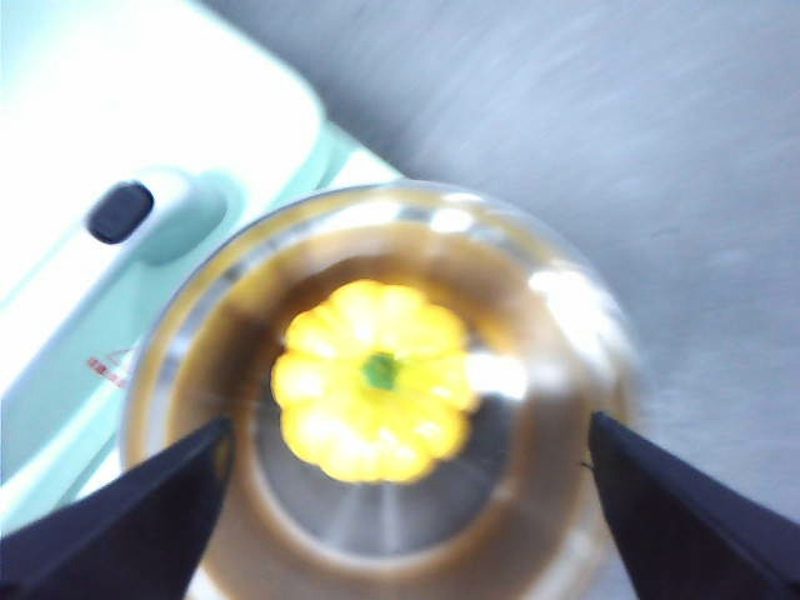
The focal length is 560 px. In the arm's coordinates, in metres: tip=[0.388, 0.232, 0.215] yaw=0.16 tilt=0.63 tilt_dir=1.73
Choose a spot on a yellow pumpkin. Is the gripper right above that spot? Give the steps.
Yellow pumpkin: at (373, 379)
Where the gripper would land: (411, 438)
Error right in the picture ≈ -0.014 m
Error up in the picture ≈ 0.019 m
Picture right, in the arm's axes = (cos(yaw), sin(yaw)) = (cos(0.16), sin(0.16)) = (0.987, 0.159)
Picture up, in the arm's axes = (-sin(yaw), cos(yaw)) = (-0.159, 0.987)
Move = error right × picture right + error up × picture up = -0.014 × (0.987, 0.159) + 0.019 × (-0.159, 0.987) = (-0.017, 0.017) m
New position = tip + move = (0.388, 0.232) + (-0.017, 0.017) = (0.371, 0.249) m
Distance to move = √((-0.017)² + 0.017²) = 0.024 m
Lined up (within 0.02 m)? 0.024 ≥ 0.02, so no
